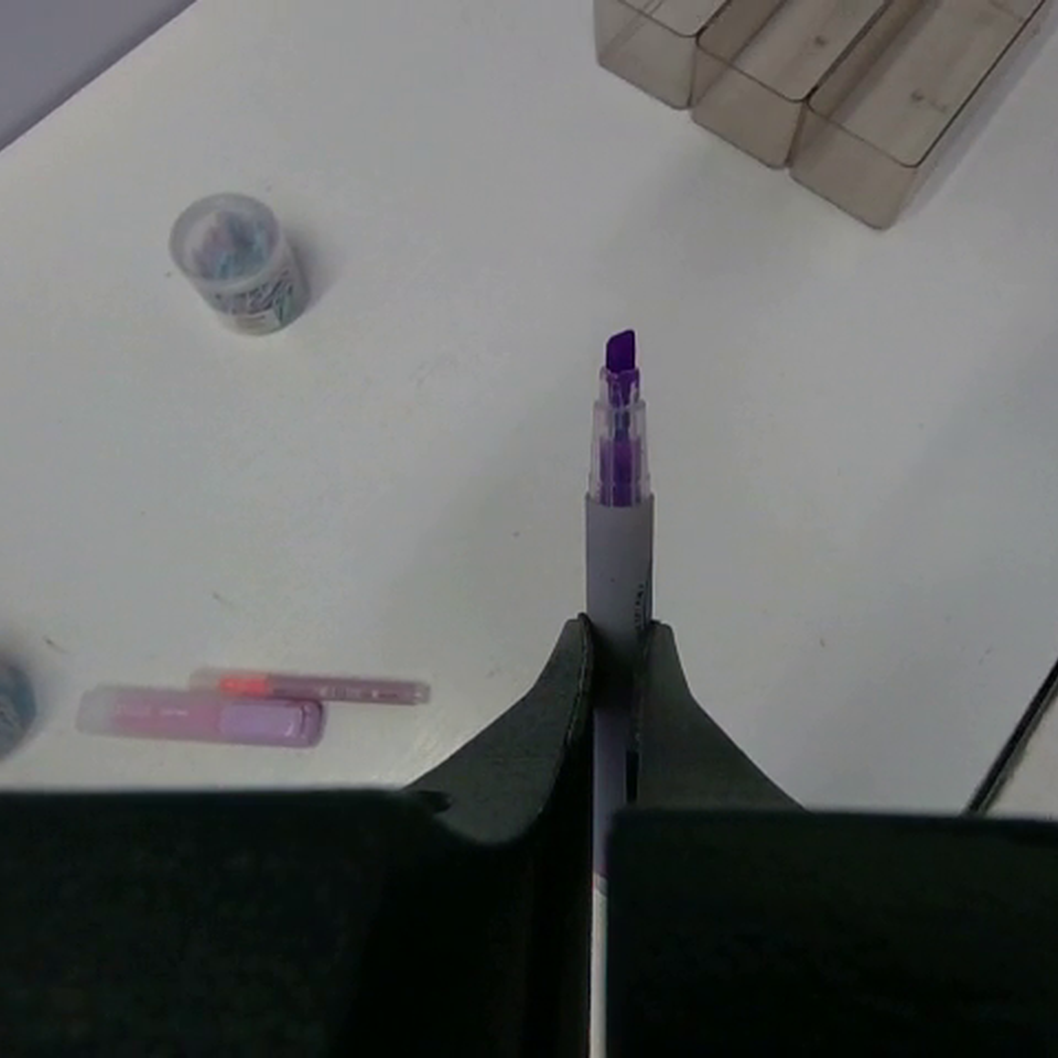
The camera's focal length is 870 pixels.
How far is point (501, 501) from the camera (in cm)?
48.6
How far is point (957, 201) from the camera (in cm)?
56.4
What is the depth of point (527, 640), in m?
0.464
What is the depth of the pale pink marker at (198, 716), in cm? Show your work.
Real size ≈ 12.0 cm
Endpoints: (81, 709), (323, 724)
Apparent size = √((323 - 81)² + (724 - 709)²) = 242 px
Depth = focal length × real size / apparent size = 870 × 12.0 / 242 = 43.1 cm
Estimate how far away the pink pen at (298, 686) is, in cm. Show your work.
Real size ≈ 12.3 cm
Endpoints: (190, 681), (426, 693)
Apparent size = √((426 - 190)² + (693 - 681)²) = 236 px
Depth = focal length × real size / apparent size = 870 × 12.3 / 236 = 45.3 cm
